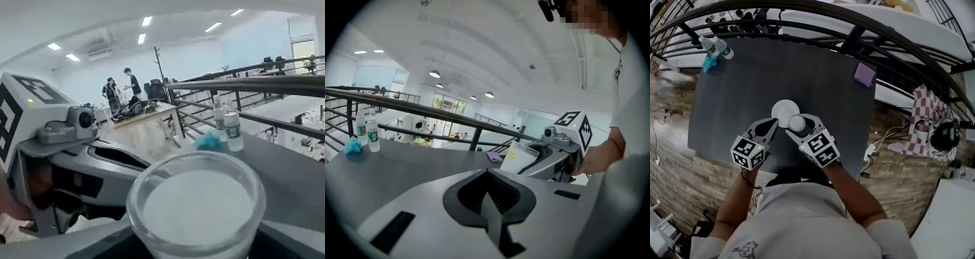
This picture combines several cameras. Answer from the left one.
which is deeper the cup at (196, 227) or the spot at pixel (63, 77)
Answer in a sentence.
Of the cup at (196, 227) and the spot at pixel (63, 77), the more remote from the camera is the spot at pixel (63, 77).
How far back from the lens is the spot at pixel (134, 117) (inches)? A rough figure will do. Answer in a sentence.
The camera sees the spot at pixel (134, 117) at a depth of 91 in.
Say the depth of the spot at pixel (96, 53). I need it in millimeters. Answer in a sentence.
In this image, the depth of the spot at pixel (96, 53) is roughly 5883 mm.
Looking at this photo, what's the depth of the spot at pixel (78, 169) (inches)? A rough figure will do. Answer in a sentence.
The camera is separated from the spot at pixel (78, 169) by 6 in.
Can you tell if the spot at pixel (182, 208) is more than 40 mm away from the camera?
Yes
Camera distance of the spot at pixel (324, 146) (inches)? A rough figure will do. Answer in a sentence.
The depth of the spot at pixel (324, 146) is 123 in.
